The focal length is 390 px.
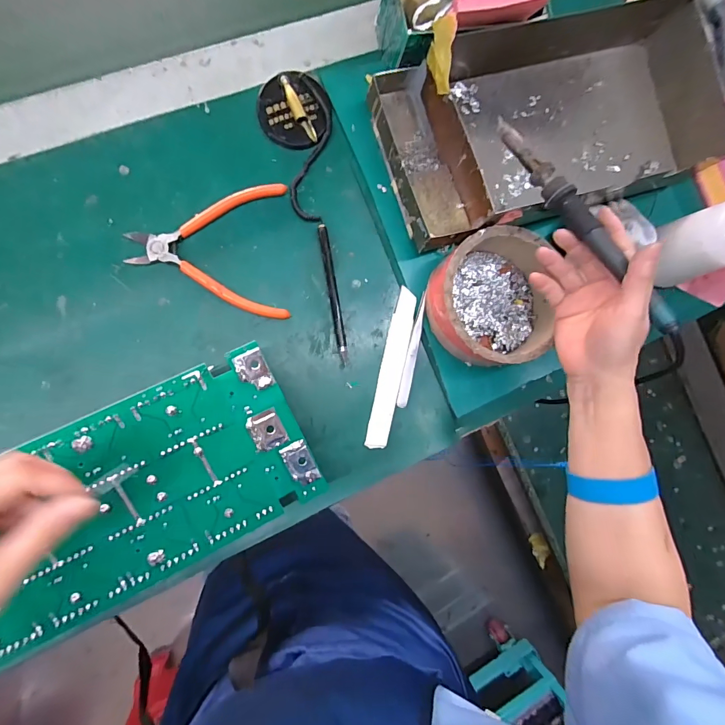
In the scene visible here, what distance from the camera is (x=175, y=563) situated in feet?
1.022

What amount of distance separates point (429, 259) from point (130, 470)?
0.321 meters

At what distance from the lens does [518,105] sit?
0.411 m

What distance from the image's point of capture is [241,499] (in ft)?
1.050

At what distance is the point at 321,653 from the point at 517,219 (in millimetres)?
435

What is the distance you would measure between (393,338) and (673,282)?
0.306 meters

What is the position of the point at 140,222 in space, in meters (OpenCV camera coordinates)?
(-0.203, -0.127, 0.361)

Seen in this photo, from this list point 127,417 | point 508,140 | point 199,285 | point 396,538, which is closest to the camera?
point 127,417

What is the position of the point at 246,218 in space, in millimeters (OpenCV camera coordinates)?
(-110, -137, 375)

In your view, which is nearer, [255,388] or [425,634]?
[255,388]

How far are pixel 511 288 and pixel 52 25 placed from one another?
0.494 m

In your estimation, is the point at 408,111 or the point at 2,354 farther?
the point at 408,111

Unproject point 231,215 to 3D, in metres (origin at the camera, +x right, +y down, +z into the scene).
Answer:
(-0.124, -0.138, 0.372)

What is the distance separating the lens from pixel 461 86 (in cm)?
39.8

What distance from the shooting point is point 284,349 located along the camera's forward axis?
0.378 metres

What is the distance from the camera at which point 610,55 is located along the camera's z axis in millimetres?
417

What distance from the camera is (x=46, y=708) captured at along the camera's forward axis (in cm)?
100.8

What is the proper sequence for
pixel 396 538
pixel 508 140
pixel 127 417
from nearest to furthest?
pixel 127 417 < pixel 508 140 < pixel 396 538

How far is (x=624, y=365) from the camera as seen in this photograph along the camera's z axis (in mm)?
287

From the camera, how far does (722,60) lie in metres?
0.385

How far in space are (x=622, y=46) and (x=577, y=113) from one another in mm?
82

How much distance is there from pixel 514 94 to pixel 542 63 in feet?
0.162
